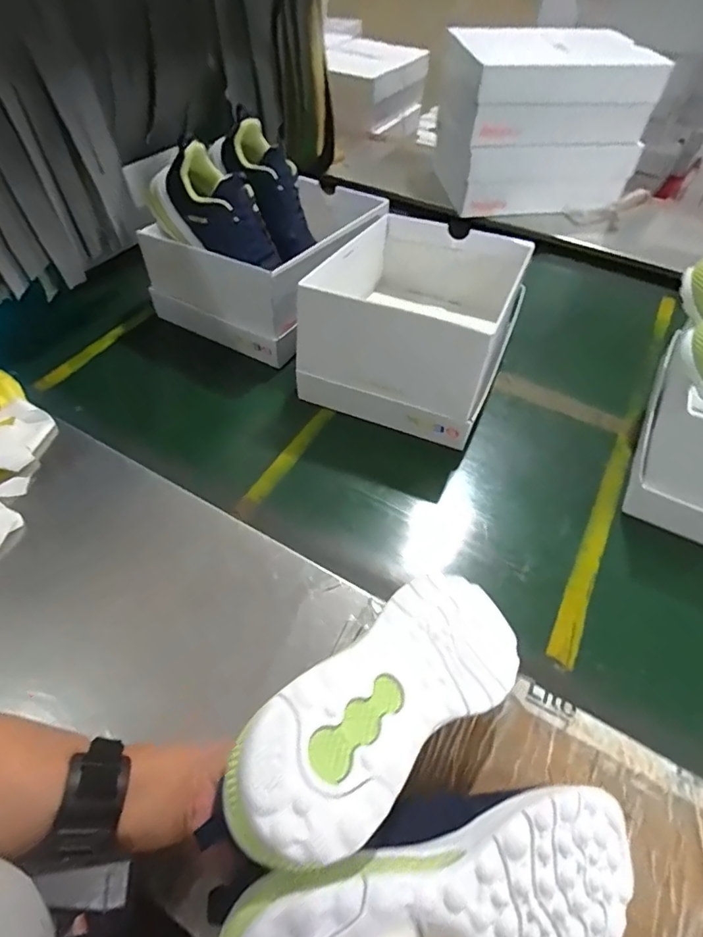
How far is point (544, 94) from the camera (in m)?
0.814
